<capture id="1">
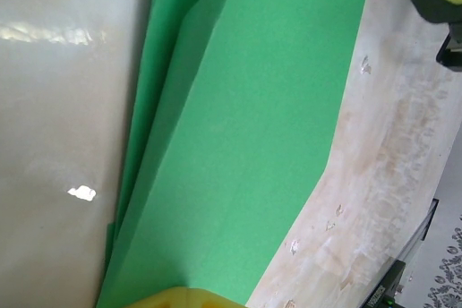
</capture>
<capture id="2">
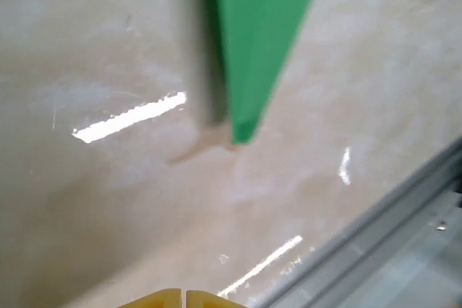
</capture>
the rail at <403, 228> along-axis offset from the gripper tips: 5.2 inches
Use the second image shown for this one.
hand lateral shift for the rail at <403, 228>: right 5.9 inches
